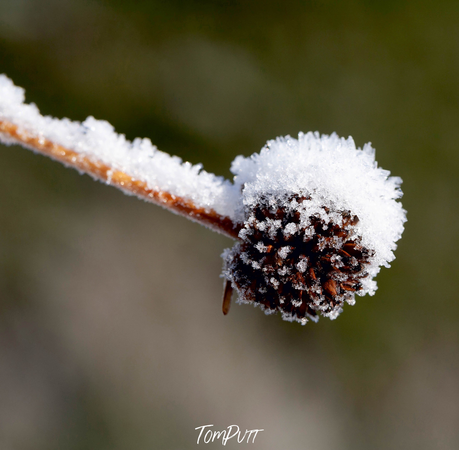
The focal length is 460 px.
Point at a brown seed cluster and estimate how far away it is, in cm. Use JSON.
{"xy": [297, 261], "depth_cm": 4.8}
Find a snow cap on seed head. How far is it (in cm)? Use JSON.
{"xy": [328, 185], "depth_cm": 4.8}
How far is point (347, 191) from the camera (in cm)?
4.8
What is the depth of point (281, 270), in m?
0.048
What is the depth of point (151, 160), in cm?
5.3
